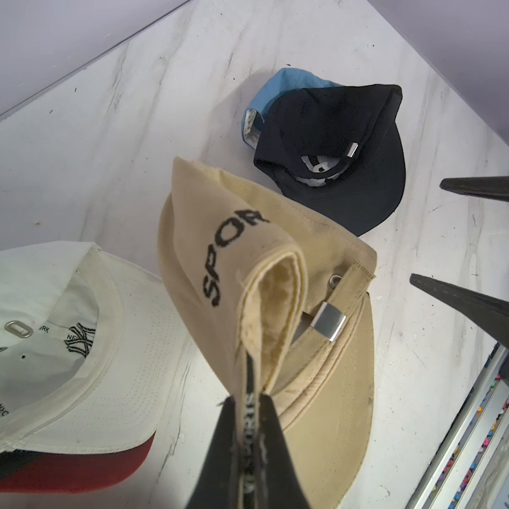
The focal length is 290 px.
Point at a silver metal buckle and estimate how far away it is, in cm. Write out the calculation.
Location: (330, 323)
Edge pixels: (321, 334), (337, 307)
Size in the image = √((337 − 321)² + (334 − 307)²) = 31 px
Actual size ≈ 2.1 cm
Distance = focal length × actual size / size in the image = 290 × 2.1 / 31 = 19.6 cm
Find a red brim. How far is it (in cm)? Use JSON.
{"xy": [79, 472], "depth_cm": 24.4}
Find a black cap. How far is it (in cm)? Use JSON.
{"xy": [334, 145], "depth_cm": 42.9}
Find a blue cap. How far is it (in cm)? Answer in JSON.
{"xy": [290, 83], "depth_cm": 42.7}
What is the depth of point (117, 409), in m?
0.29
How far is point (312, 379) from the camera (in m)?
0.19
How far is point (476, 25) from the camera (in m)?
0.51
